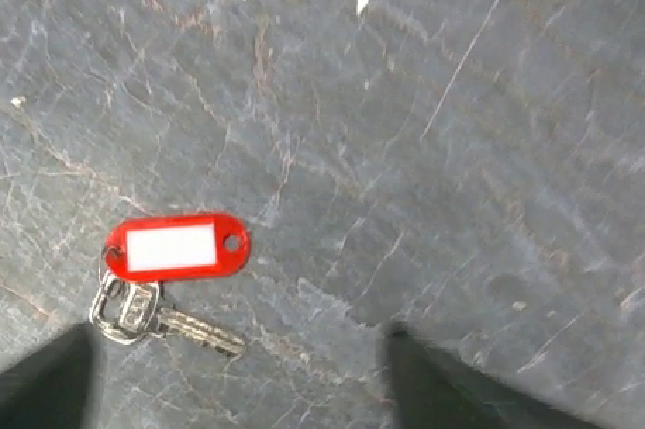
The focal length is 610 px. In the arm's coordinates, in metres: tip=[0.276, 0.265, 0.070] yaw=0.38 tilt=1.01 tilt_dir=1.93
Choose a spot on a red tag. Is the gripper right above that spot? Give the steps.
Red tag: pixel (180, 246)
Spot straight below the gripper: (234, 336)
Gap right in the picture ≈ -0.018 m
Gap up in the picture ≈ 0.030 m
Picture right, in the arm's axes = (cos(yaw), sin(yaw)) = (cos(0.38), sin(0.38)) = (0.929, 0.371)
Picture up, in the arm's axes = (-sin(yaw), cos(yaw)) = (-0.371, 0.929)
Move = gap right · picture right + gap up · picture up = -0.018 · (0.929, 0.371) + 0.030 · (-0.371, 0.929) = (-0.028, 0.021) m
Goal = tip + move = (0.276, 0.265) + (-0.028, 0.021) = (0.248, 0.286) m
Distance to move = √((-0.028)² + 0.021²) = 0.035 m
Lined up (within 0.02 m)? 0.035 ≥ 0.02, so no
